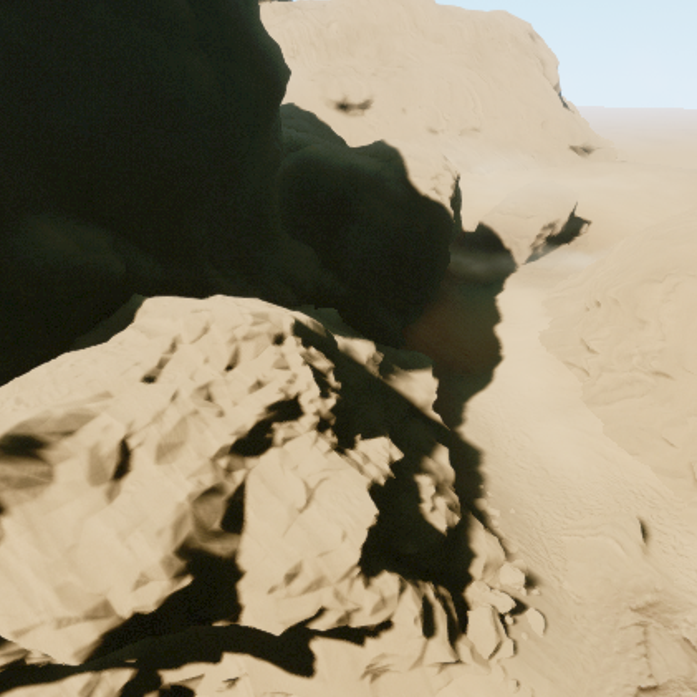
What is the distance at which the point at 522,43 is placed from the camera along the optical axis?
75111 millimetres

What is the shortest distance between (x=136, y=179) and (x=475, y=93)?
197 feet

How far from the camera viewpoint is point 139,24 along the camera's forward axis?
2674 centimetres

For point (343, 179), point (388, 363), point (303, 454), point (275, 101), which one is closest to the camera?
point (303, 454)

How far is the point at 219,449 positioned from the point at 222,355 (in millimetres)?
3385

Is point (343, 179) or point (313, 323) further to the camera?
point (343, 179)

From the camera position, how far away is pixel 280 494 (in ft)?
50.6

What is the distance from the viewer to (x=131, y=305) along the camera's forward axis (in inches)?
837

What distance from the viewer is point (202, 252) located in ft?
91.8

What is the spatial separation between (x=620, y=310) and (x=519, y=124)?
52417mm

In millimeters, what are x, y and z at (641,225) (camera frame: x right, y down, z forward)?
(30828, -12761, 53369)

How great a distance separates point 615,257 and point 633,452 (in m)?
14.5

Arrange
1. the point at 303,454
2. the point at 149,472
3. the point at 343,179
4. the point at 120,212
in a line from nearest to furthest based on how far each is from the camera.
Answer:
the point at 149,472 → the point at 303,454 → the point at 120,212 → the point at 343,179

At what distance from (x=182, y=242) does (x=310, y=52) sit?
65.0 m

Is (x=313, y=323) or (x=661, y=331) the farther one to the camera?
(x=661, y=331)

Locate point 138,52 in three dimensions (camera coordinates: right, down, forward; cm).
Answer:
(-910, -1303, 2595)

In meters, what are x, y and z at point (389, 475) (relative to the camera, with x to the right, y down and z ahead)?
(1.54, 4.56, 18.44)

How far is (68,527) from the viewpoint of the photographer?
12282 millimetres

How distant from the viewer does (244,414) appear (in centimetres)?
1617

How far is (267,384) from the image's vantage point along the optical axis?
17.5 metres

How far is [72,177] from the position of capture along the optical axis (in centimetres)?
2548

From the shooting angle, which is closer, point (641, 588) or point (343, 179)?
point (641, 588)

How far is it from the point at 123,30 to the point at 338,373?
18478 mm
